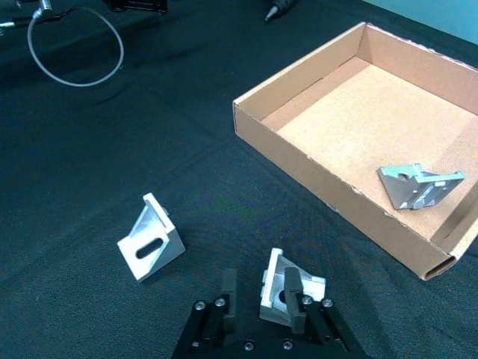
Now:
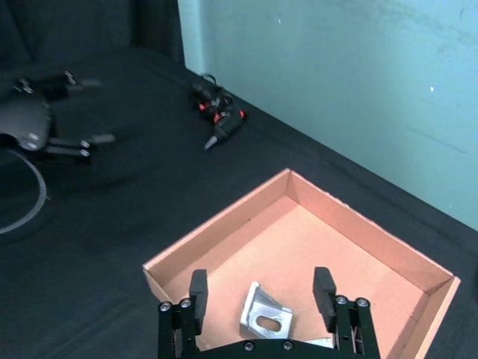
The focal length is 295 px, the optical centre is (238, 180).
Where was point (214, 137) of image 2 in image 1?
[275, 8]
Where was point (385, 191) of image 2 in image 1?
[466, 49]
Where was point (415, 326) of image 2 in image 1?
out of view
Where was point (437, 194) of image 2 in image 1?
out of view
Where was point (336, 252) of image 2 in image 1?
[416, 102]
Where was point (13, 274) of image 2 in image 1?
[107, 127]
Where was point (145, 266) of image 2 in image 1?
[234, 101]
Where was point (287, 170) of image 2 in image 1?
[363, 23]
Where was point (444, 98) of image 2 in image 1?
out of view
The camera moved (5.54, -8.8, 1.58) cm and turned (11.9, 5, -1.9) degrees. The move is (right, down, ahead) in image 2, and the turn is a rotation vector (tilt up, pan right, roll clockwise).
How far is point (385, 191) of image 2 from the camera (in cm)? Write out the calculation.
Match in image 1: (466, 49)
Lens distortion: small
Corrected for the turn = (466, 49) rotated by (-11.9, -5, 1.9) degrees = (418, 129)
Shift in y = 129 - 191 = -62 px
Pixels from centre = 129 - 180 = -51 px
Depth = (focal length * move down - pixels from centre * move ahead) / shift = (295 * (-8.8) - (-51) * 1.58) / (-62) = (-2596 - (-80.58)) / (-62) = -2515.42 / (-62) = 40.6 cm
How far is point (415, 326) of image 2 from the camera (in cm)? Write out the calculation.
Match in image 1: out of view, so can't triangulate
Depth by eye ~ 26.6 cm
